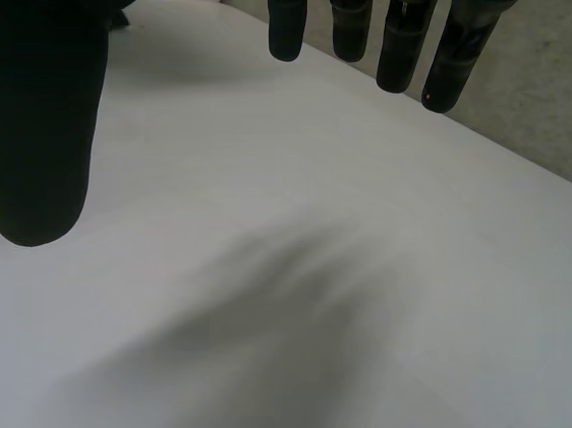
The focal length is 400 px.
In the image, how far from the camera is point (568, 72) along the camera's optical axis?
57.3cm

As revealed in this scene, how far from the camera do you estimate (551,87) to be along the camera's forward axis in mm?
591

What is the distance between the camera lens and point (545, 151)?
61.9 cm

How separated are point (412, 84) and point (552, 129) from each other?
228 millimetres

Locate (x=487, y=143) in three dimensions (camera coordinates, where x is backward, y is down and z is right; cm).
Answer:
(-63.4, -11.0, 31.5)

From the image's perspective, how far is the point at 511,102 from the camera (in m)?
0.627

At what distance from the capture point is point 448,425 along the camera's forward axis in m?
0.200

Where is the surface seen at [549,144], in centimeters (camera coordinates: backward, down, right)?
(-61.4, -10.5, 39.8)

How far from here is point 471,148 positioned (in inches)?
23.10

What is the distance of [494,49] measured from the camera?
2.037 feet

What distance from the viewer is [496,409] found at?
8.50 inches

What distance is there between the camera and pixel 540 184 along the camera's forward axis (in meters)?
0.557

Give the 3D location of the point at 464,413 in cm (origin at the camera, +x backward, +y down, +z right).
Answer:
(-20.9, 10.1, 9.1)
